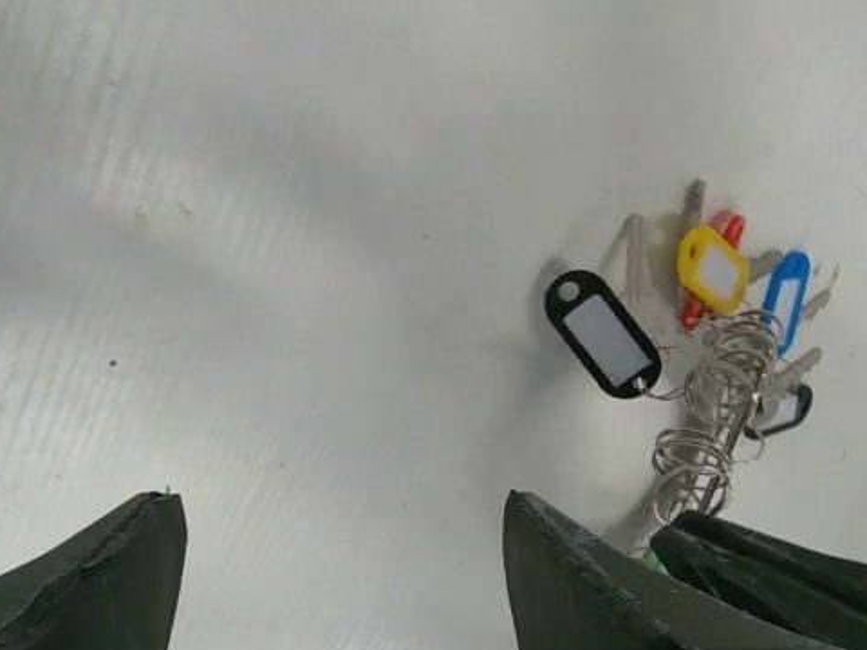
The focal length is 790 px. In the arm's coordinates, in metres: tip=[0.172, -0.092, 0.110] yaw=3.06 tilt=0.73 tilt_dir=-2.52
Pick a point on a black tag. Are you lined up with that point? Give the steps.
Black tag: pixel (589, 316)
Going straight down, the gripper lands at: (157, 361)
Error right in the image ≈ 0.148 m
Error up in the image ≈ -0.006 m (as if seen from straight overhead; perspective puts the point's pixel above the landing spot)
Image right, in the arm's axes = (cos(yaw), sin(yaw)) = (cos(3.06), sin(3.06)) = (-0.997, 0.082)
Image up, in the arm's axes = (-sin(yaw), cos(yaw)) = (-0.082, -0.997)
Move = error right × image right + error up × image up = 0.148 × (-0.997, 0.082) + (-0.006) × (-0.082, -0.997) = (-0.147, 0.018) m
Goal = tip + move = (0.172, -0.092) + (-0.147, 0.018) = (0.025, -0.074) m
Distance to move = √((-0.147)² + 0.018²) = 0.148 m
Lined up (within 0.02 m)? 0.148 ≥ 0.02, so no
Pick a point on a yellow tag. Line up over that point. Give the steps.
Yellow tag: pixel (712, 266)
Going straight down, the gripper lands at: (157, 361)
Error right in the image ≈ 0.203 m
Error up in the image ≈ 0.008 m
Image right, in the arm's axes = (cos(yaw), sin(yaw)) = (cos(3.06), sin(3.06)) = (-0.997, 0.082)
Image up, in the arm's axes = (-sin(yaw), cos(yaw)) = (-0.082, -0.997)
Move = error right × image right + error up × image up = 0.203 × (-0.997, 0.082) + 0.008 × (-0.082, -0.997) = (-0.203, 0.009) m
Goal = tip + move = (0.172, -0.092) + (-0.203, 0.009) = (-0.031, -0.083) m
Distance to move = √((-0.203)² + 0.009²) = 0.203 m
Lined up before the move (within 0.02 m)? 0.203 ≥ 0.02, so no
